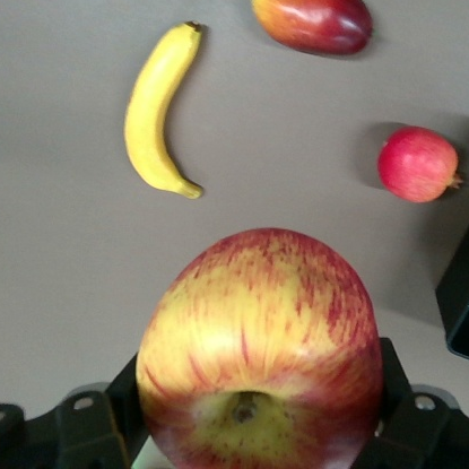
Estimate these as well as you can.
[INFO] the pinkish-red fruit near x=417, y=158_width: 3.0 inches
